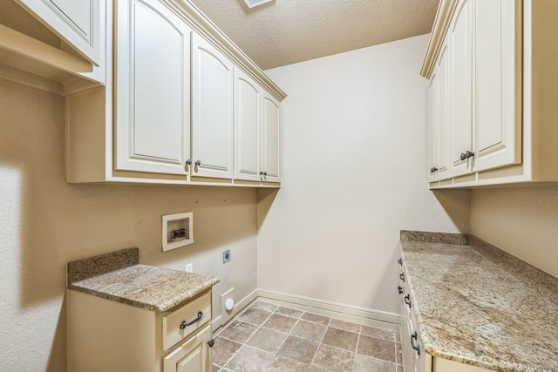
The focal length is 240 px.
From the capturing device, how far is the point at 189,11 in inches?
50.5

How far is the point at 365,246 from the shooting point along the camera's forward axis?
2219mm

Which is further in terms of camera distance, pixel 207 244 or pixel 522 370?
pixel 207 244

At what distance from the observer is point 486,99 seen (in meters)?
0.85

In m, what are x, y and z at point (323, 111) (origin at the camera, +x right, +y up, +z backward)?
(0.45, 0.74, -2.38)

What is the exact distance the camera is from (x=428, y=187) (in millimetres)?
2010

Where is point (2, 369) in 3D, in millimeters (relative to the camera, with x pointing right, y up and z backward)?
(-1067, -709, -918)

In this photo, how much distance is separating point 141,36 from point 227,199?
1408 millimetres

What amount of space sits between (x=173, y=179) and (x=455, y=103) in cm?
150

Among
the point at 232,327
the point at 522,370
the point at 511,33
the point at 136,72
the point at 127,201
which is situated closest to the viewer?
the point at 522,370

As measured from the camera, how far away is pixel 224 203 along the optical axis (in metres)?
2.17

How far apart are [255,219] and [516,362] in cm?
226

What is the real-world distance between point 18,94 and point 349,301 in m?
2.61

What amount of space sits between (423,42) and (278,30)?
124 cm

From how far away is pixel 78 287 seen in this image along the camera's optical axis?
3.53 feet

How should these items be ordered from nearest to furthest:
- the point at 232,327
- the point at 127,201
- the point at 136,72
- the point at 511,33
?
the point at 511,33 → the point at 136,72 → the point at 127,201 → the point at 232,327

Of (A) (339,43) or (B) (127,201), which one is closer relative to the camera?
(B) (127,201)

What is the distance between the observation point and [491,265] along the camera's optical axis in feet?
4.58

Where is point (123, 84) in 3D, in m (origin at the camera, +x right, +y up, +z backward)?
(-0.64, 0.42, -0.99)

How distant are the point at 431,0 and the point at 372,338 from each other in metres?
2.58

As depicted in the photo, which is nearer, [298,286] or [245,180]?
[245,180]

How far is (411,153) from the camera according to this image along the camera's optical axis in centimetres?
207

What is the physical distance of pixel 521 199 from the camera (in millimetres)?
1241
